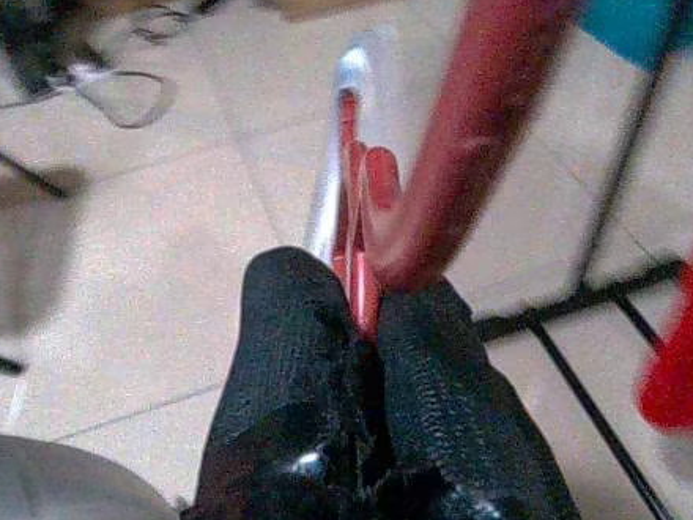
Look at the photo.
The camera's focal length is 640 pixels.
Could you work out the distance between the spot at x=374, y=508 and the spot at x=484, y=375, in mm? No need to be exact. Answer in JSON.
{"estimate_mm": 17}

Looking at this photo, what's the depth of the spot at x=55, y=364, in mm? No need to be exact. Answer in JSON.
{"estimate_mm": 956}

100 millimetres — is the spot at x=484, y=375 closer than that to the camera? Answer in JSON.
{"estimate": true}

Could you estimate how far the spot at x=564, y=345 is from the camera, in mm? No need to be exact. Answer in JSON.
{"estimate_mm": 914}

Judge whether the spot at x=561, y=492 lies more than 30 millimetres away from the camera. Answer in JSON.
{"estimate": true}

How far off is the spot at x=49, y=385 from the spot at x=607, y=297, in mm? No need to be exact. Answer in JSON.
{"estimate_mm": 842}

How far does the camera sit from the spot at x=49, y=385, in mm? No need to be exact. Answer in JSON.
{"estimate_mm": 931}

Looking at this photo, is the spot at x=374, y=508 or the spot at x=607, y=297 farther from where the picture was taken? Answer in JSON.
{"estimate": "spot at x=607, y=297"}

